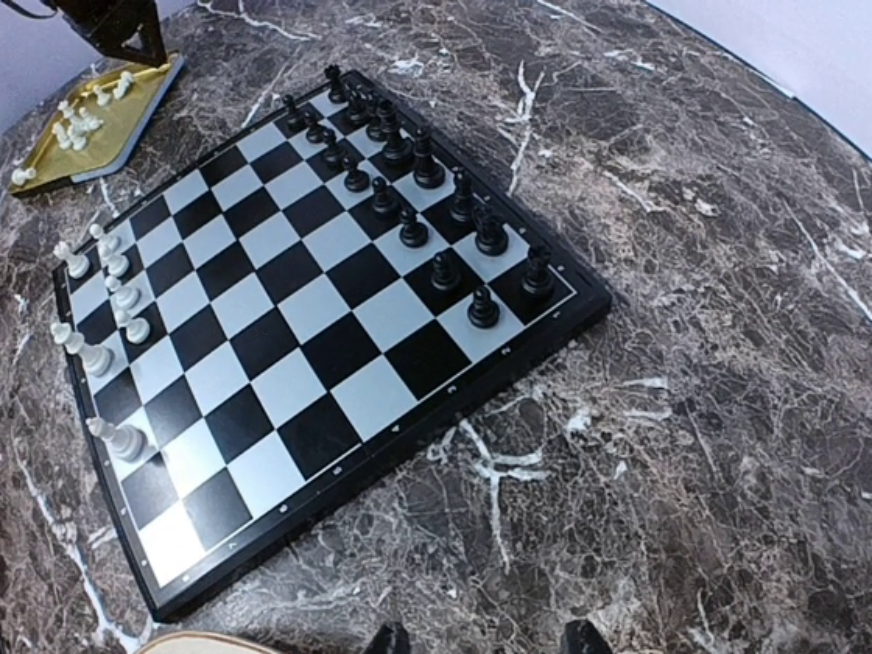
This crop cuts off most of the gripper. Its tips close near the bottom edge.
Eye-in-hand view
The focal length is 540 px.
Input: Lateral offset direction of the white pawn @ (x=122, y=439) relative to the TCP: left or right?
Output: Left.
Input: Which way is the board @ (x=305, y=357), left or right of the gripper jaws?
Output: Left.
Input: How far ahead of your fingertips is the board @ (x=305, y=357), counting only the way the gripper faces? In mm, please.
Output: 176 millimetres.
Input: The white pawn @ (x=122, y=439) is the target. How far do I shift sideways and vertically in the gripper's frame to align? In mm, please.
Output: Left 191 millimetres, down 45 millimetres.
